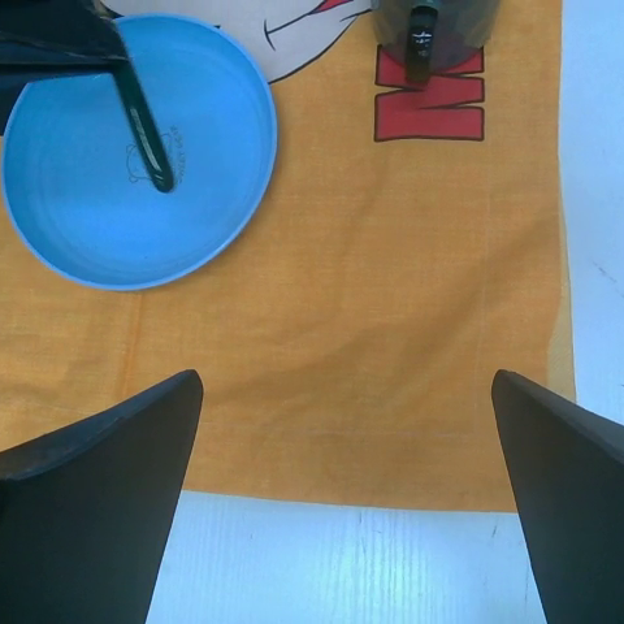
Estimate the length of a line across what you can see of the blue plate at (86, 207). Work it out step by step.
Real size ≈ 19.6 cm
Edge pixels: (25, 240), (259, 71)
Size in the image = √((259 − 25)² + (240 − 71)²) = 289 px
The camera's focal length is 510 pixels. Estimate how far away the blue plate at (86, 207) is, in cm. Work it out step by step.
Distance from the camera = focal length × real size ÷ size in the image = 510 × 19.6 ÷ 289 = 34.6 cm
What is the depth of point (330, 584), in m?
0.32
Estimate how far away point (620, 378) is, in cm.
31.3
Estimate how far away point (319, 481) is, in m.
0.32
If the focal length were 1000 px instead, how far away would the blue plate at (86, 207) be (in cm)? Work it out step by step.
Distance from the camera = focal length × real size ÷ size in the image = 1000 × 19.6 ÷ 289 = 67.8 cm
